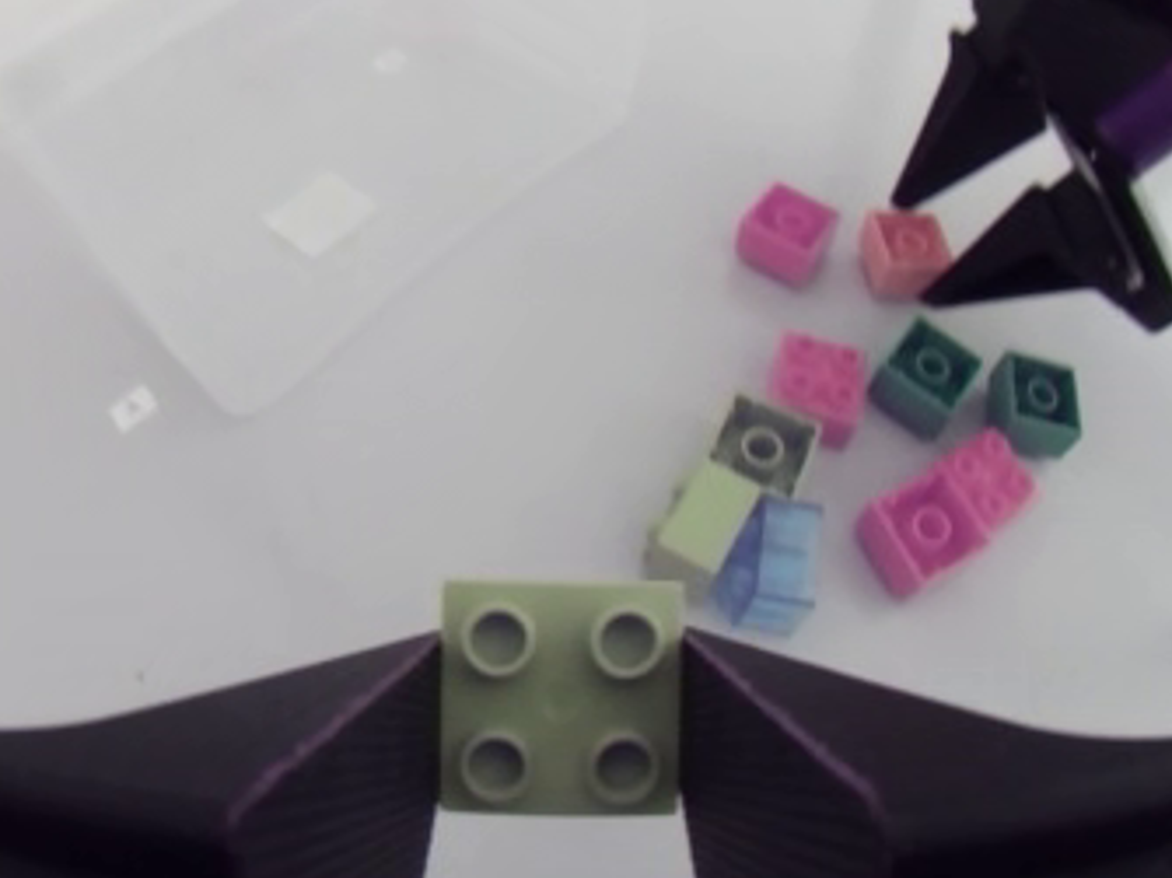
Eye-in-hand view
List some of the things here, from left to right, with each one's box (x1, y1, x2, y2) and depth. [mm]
light blue toy block: [714, 497, 822, 637]; 213 mm
pink toy block: [738, 182, 840, 287]; 296 mm
pink toy block: [770, 332, 868, 448]; 260 mm
pink toy block: [857, 469, 990, 598]; 236 mm
pink toy block: [861, 210, 952, 301]; 290 mm
pink toy block: [938, 430, 1036, 535]; 241 mm

